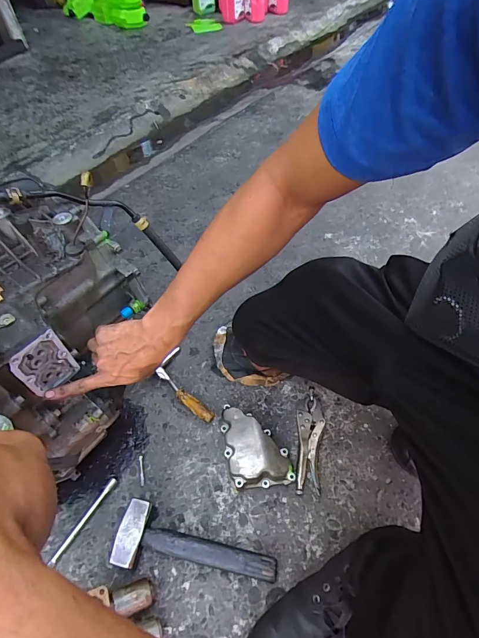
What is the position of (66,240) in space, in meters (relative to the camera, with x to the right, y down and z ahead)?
(-0.257, -0.117, 0.524)

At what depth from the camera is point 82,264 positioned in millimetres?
525

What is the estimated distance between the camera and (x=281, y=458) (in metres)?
0.613

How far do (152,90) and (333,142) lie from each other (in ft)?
5.508

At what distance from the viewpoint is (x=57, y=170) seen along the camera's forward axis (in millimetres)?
1298

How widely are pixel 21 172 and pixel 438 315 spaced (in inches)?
55.74

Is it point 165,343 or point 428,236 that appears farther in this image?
point 428,236

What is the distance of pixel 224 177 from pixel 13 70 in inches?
56.25

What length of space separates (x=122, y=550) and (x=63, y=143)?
1417 millimetres

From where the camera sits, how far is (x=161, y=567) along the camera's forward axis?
0.547 metres

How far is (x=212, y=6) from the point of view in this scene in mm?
2199

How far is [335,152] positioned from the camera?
0.942ft

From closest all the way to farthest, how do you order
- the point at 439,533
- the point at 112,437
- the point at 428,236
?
the point at 439,533 < the point at 112,437 < the point at 428,236

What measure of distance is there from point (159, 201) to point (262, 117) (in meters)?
0.653

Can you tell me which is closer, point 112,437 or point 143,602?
point 143,602

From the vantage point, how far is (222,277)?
16.49 inches

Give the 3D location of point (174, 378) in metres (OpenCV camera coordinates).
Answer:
(-0.135, 0.124, 0.738)

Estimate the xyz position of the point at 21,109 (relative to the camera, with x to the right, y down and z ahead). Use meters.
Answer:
(-0.930, -0.895, 1.505)

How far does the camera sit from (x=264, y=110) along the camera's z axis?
1488mm

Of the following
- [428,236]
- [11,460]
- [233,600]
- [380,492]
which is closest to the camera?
[11,460]

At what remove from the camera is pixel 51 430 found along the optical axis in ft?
1.614

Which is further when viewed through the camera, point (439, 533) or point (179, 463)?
point (179, 463)

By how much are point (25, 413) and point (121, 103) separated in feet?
5.024
